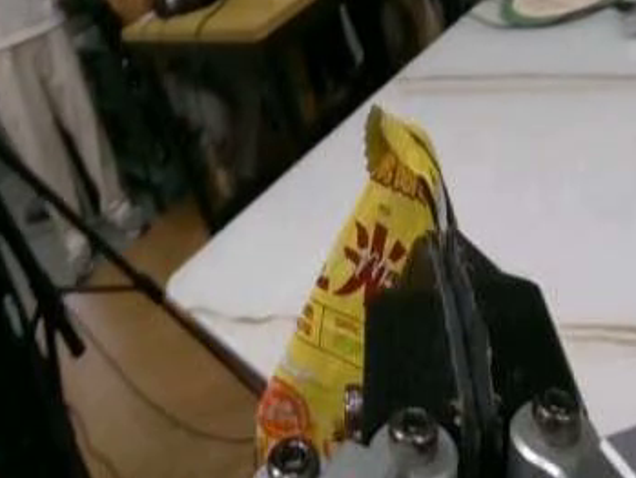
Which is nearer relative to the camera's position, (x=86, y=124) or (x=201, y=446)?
(x=201, y=446)

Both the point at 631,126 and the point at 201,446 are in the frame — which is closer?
the point at 631,126

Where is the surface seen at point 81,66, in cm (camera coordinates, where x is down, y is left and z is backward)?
(-56.2, 102.3, -270.6)

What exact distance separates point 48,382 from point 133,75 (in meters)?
1.556

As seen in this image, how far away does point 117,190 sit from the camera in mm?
2914

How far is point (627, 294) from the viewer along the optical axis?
1.373ft

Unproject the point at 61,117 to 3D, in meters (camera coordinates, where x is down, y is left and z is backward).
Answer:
(-0.393, 1.106, -2.698)

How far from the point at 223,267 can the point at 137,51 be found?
5.601 ft

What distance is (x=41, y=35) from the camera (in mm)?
2526

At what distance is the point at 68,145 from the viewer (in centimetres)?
277.5

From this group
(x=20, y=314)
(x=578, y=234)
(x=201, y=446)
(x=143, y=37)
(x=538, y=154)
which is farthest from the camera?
(x=143, y=37)

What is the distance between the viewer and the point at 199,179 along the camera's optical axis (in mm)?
2532

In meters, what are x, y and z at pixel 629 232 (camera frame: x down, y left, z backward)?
(-0.004, -0.257, -0.461)

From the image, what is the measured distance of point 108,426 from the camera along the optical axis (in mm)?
1993

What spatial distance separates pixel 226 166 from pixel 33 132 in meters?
0.783

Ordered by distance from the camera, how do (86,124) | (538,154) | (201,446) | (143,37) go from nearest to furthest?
1. (538,154)
2. (201,446)
3. (143,37)
4. (86,124)

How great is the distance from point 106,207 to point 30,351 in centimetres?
175.2

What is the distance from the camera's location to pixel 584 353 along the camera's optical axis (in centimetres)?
39.9

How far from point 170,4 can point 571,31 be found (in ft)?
5.406

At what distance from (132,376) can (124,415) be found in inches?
5.93

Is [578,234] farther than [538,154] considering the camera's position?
No

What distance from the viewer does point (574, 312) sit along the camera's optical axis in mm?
428

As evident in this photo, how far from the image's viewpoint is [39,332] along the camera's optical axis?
131.8cm
